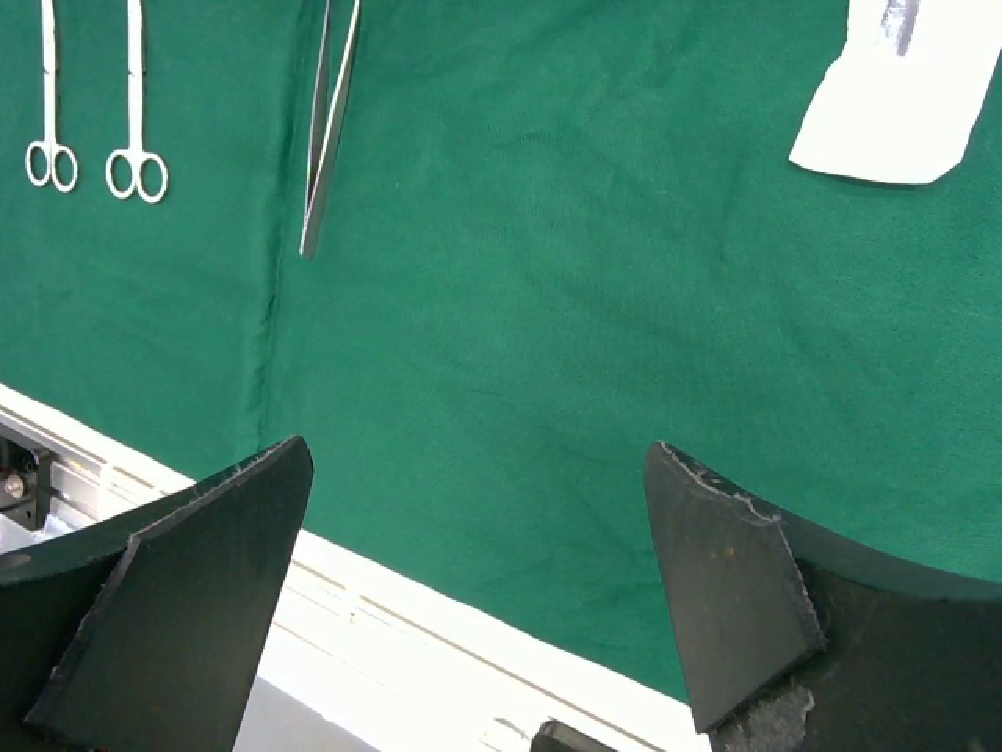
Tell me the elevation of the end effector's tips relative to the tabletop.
13.5 cm
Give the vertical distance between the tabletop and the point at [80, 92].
0.0 cm
